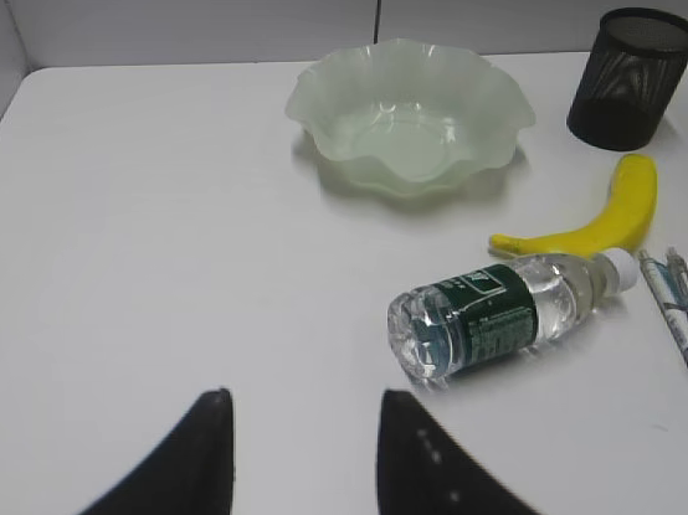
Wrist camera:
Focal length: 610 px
Q: how far the bottle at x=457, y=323 from gripper fingers
A: 10.2 inches
Q: Where is the curved yellow banana left-right relative to the gripper fingers, and how far?
A: 9.7 inches to the right
Q: Tell me how much farther the gripper must advance to line up with the curved yellow banana.
A: 13.8 inches
